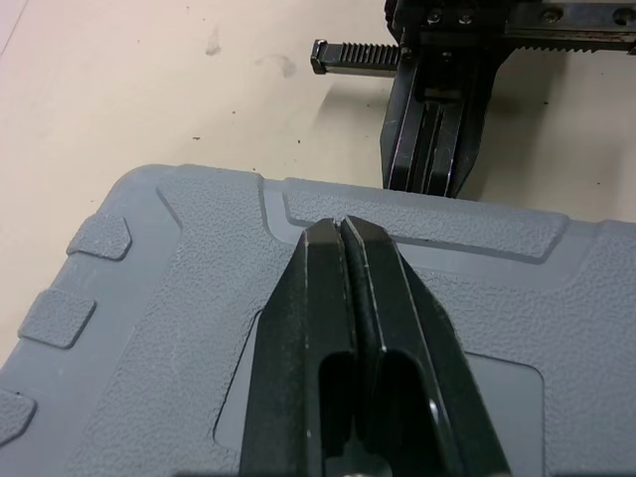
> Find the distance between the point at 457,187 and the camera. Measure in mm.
~129 millimetres
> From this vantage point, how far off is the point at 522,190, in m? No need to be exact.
~0.15 metres
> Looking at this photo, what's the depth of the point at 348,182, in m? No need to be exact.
~0.17 metres
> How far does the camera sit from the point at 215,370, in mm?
~86 millimetres
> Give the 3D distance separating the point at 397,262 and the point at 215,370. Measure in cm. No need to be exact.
~5 centimetres
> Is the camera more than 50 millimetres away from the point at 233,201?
yes
